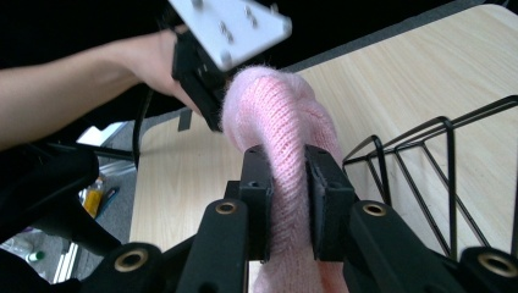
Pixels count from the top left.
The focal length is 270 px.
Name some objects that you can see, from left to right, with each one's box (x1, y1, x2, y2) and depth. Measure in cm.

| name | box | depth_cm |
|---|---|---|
| yellow bottle | [83, 177, 103, 219] | 124.6 |
| black wire rack | [342, 95, 518, 260] | 31.8 |

